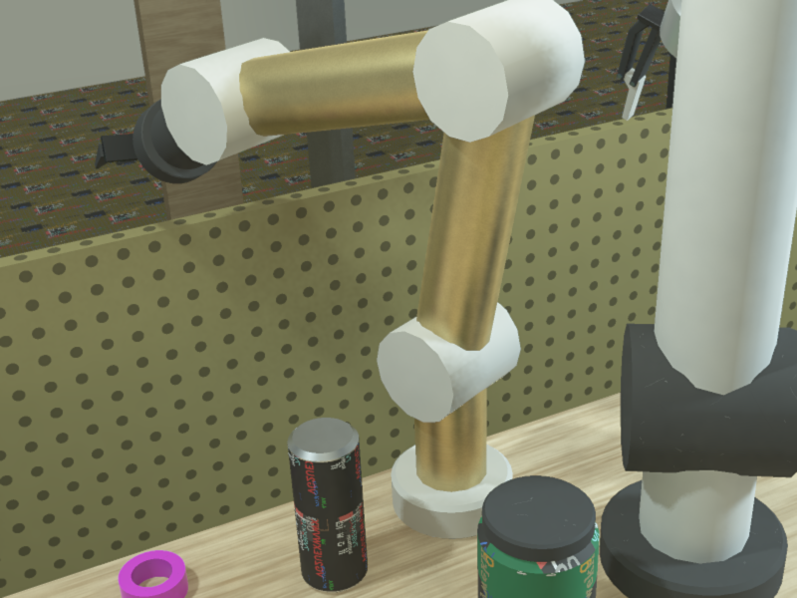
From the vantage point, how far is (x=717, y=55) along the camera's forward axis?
2.152ft

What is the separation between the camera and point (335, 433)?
2.724ft

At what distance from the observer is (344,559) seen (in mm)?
855

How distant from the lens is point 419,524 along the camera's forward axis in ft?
3.021

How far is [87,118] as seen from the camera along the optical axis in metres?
4.611

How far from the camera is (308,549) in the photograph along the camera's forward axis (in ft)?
2.804

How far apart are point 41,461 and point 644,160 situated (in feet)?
2.452

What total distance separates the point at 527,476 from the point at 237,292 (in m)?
0.455

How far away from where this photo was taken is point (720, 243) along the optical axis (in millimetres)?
709

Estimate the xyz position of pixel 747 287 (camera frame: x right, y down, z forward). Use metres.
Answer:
(0.225, -0.007, 0.722)

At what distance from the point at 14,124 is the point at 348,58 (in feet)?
13.562

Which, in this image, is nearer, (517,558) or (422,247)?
(517,558)

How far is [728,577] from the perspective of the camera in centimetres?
82.2

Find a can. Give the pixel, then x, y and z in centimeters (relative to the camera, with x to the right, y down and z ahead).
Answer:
[329, 503], at (-5.1, 15.1, 82.6)

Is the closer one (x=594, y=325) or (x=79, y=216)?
(x=594, y=325)

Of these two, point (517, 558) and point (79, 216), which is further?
point (79, 216)

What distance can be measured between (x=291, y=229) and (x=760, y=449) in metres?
0.546

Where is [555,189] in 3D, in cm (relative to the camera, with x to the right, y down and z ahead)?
(17.8, -12.4, 127.2)
